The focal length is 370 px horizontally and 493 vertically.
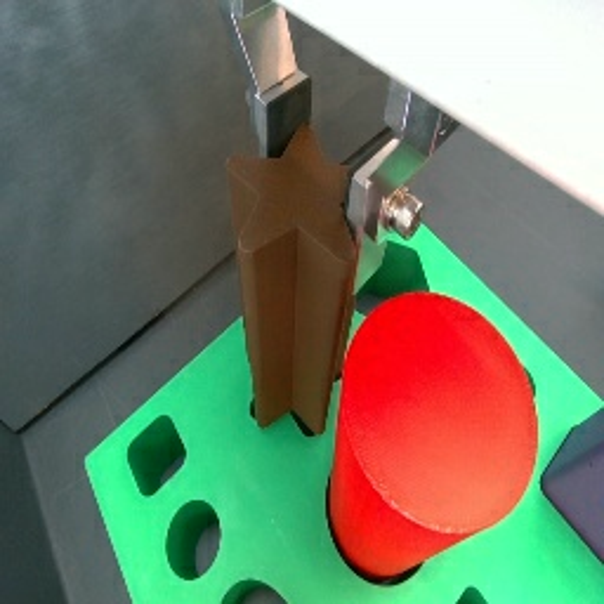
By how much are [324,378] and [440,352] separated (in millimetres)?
62

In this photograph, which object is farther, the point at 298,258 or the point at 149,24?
the point at 149,24

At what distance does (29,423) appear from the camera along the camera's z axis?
25.8 cm

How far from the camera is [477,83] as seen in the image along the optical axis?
67 mm

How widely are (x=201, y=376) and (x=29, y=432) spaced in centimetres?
14.3

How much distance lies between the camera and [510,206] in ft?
1.04

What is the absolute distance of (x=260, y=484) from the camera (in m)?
0.19

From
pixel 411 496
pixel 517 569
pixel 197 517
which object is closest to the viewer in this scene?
pixel 411 496

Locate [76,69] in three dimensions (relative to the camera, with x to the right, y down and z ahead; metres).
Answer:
(-0.145, -0.118, 0.243)

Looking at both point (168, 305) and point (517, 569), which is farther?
point (168, 305)

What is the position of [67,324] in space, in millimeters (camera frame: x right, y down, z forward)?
(-159, 10, 256)

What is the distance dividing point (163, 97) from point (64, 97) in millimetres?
63

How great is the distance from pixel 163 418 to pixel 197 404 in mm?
20

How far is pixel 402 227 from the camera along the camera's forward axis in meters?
0.12

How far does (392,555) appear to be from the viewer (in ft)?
0.39

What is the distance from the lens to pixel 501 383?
0.10 meters

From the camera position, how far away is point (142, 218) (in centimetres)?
27.0

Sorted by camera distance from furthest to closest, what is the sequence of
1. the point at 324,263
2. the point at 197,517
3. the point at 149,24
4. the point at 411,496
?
the point at 149,24
the point at 197,517
the point at 324,263
the point at 411,496

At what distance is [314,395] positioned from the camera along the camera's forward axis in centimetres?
16.7

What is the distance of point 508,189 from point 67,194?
354mm

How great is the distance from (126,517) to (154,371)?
0.10 m

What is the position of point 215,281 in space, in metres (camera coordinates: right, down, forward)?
(-0.064, -0.014, 0.300)
